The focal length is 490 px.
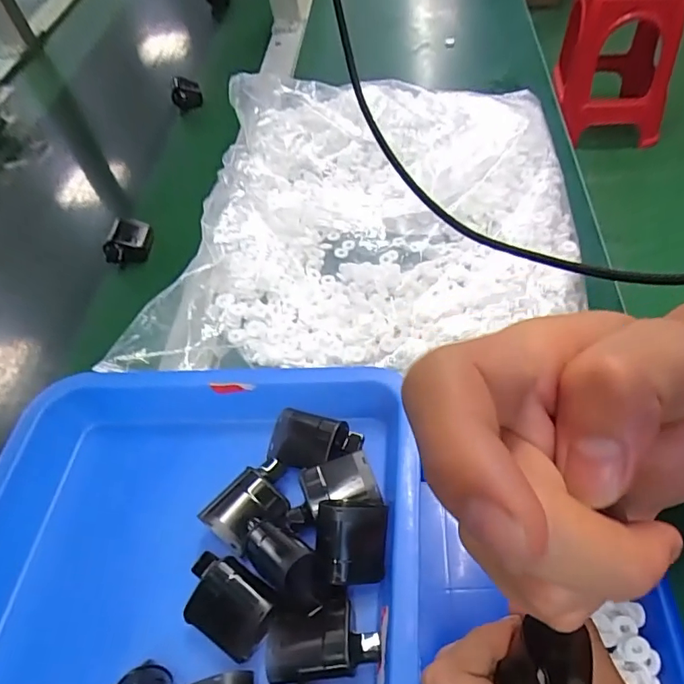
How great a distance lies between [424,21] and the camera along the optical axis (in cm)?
88.2

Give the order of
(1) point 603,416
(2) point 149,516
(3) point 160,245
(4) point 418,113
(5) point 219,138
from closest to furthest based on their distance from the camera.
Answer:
(1) point 603,416 < (2) point 149,516 < (4) point 418,113 < (5) point 219,138 < (3) point 160,245

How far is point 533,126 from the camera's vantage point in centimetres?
53.5

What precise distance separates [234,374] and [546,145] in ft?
1.326

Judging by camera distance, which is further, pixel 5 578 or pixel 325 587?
pixel 5 578

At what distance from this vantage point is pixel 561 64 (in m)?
1.905

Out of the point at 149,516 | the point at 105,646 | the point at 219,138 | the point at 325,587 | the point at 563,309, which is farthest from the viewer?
the point at 219,138

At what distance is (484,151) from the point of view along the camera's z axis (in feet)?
1.698

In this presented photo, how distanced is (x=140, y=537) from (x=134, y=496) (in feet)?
0.093

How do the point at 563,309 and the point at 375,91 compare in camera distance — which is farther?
the point at 375,91

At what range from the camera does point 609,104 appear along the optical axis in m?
1.971

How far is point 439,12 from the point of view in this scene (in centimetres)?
91.8

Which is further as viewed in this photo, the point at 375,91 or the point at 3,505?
the point at 375,91

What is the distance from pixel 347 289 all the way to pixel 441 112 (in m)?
0.250

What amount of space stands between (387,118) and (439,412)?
553mm

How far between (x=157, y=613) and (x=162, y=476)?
0.092 meters

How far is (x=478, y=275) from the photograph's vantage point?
1.445 ft

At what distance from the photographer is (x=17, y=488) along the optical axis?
0.335 meters

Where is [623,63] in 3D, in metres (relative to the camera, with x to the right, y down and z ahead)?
(1.140, -1.084, 2.120)

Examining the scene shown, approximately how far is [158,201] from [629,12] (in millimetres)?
1744

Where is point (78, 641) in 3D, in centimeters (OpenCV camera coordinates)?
(-16.4, 18.9, 29.9)

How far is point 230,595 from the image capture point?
0.807 feet

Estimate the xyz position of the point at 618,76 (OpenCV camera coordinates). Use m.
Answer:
(1.138, -1.049, 2.144)
